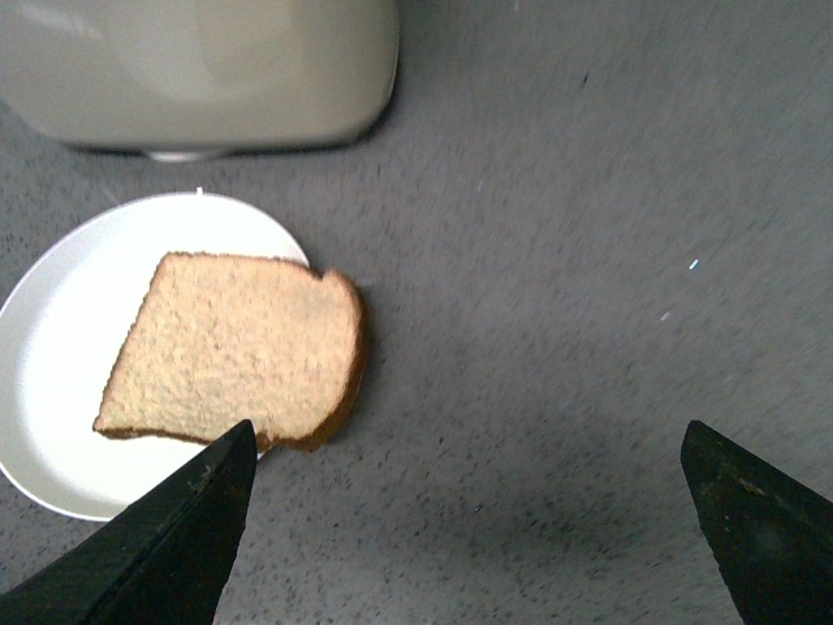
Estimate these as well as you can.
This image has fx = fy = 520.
**Given the gripper's current pointing direction, how far ahead of the fingertips is the bread in m? Format: JSON**
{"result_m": 0.151}

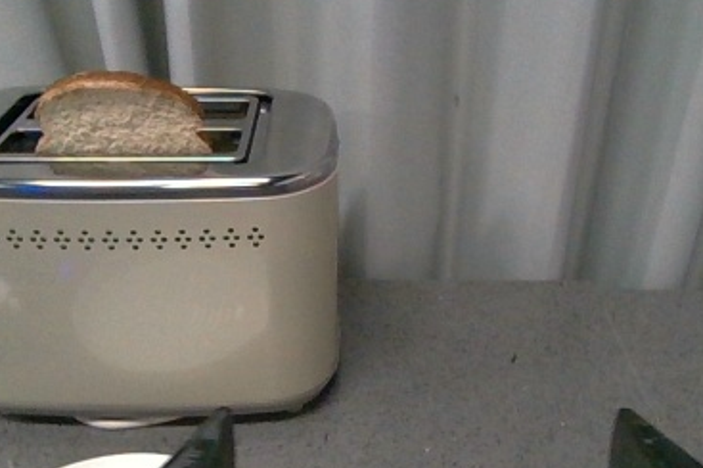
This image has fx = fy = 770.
**Given the gripper's current pointing direction, how far ahead of the fingertips is the bread at (96, 114) in m? Format: JSON**
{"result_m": 0.330}

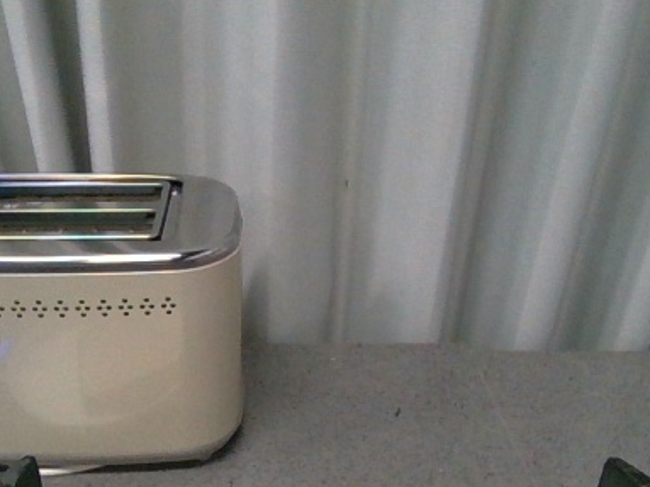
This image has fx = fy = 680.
**Given the gripper's current pointing direction, how far ahead of the fingertips is the toaster in m? Format: JSON**
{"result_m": 0.296}

